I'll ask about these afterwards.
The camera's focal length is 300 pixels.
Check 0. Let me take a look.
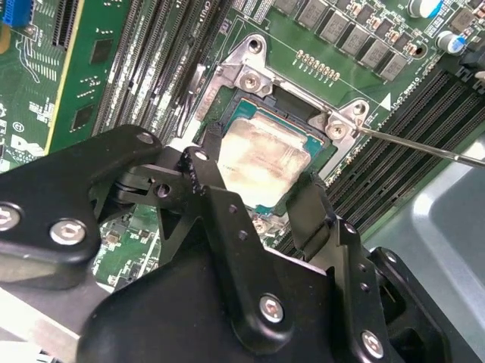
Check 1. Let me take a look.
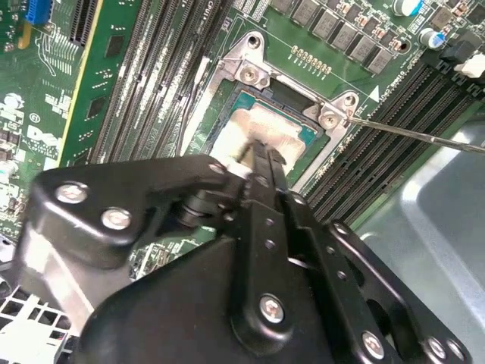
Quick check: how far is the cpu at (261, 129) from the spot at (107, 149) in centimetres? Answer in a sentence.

That's roughly 8.5 cm.

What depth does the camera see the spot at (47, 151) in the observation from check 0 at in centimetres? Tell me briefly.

Somewhere near 11.5 cm.

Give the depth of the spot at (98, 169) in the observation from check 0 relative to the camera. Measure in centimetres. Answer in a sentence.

I'd say 7.9 cm.

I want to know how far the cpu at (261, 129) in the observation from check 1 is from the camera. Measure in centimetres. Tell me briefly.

Estimated at 15.2 cm.

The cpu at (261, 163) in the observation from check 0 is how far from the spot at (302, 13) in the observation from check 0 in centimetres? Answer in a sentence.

I get 6.6 cm.

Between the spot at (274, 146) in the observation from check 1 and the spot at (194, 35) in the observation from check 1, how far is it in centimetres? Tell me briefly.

About 6.5 cm.

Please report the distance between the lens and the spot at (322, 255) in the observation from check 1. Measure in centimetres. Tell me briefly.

About 9.0 cm from the camera.

